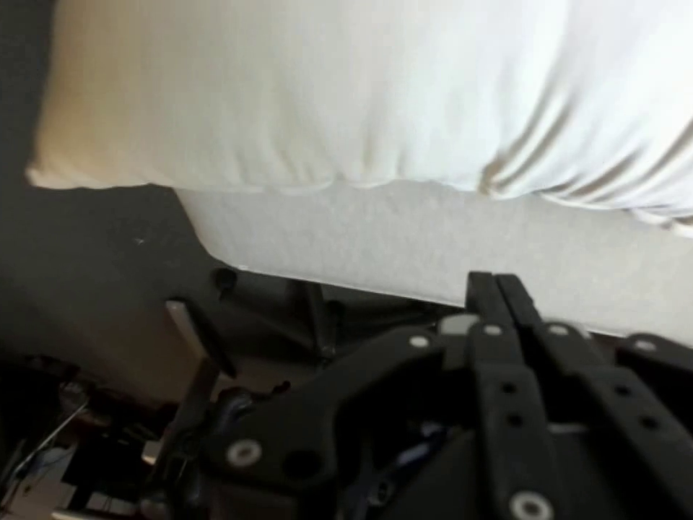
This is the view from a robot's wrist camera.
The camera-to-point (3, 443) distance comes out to 2742 millimeters.
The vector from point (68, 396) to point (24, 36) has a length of 2342 millimeters.
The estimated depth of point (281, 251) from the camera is 547 millimeters.
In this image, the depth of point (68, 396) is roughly 2942 millimeters.
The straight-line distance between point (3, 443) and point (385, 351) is 3242 millimeters.
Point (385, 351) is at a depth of 116 millimeters.
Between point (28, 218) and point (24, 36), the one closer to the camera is point (24, 36).
